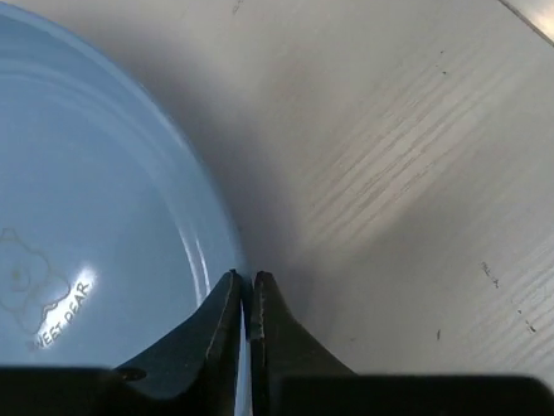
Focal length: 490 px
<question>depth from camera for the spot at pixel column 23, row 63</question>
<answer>170 mm</answer>
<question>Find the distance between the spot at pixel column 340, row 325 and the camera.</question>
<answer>157 mm</answer>
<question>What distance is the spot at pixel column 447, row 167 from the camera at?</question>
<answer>141 mm</answer>
